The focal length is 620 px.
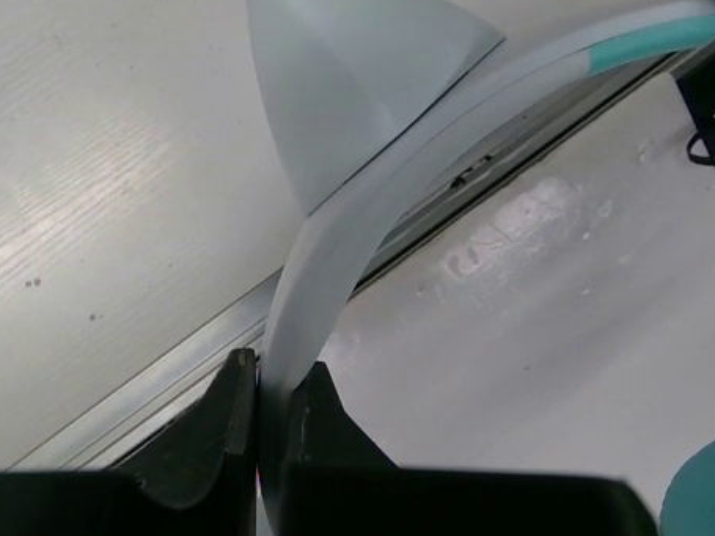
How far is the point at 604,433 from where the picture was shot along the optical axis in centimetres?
46.6

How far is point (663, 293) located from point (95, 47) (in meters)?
0.414

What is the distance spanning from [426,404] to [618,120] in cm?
23.0

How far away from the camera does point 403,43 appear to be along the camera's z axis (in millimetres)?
111

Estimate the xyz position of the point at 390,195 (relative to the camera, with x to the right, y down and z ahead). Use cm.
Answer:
(0.6, -1.3, 11.1)

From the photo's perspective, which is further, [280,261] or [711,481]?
[280,261]

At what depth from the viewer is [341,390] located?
1.344 ft

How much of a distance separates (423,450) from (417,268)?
12.9 cm

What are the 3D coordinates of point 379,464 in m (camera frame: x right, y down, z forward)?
(0.003, 0.026, 0.081)

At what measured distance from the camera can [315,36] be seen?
11.1cm

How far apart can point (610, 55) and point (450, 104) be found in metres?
0.027

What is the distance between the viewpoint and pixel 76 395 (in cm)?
37.2

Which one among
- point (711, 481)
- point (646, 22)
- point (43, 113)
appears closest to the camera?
point (646, 22)

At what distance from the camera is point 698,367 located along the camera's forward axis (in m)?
0.478

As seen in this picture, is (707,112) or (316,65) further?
(707,112)

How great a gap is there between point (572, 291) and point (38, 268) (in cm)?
35.2

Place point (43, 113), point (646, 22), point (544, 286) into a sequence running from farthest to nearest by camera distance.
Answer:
point (544, 286) → point (43, 113) → point (646, 22)

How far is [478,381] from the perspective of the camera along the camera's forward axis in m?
0.433

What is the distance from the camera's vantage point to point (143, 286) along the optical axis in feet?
1.228

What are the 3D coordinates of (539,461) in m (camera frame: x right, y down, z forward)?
(0.133, 0.142, 0.456)

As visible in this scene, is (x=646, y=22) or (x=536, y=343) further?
(x=536, y=343)

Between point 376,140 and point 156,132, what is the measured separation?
0.944ft

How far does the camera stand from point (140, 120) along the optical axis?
36.1 centimetres
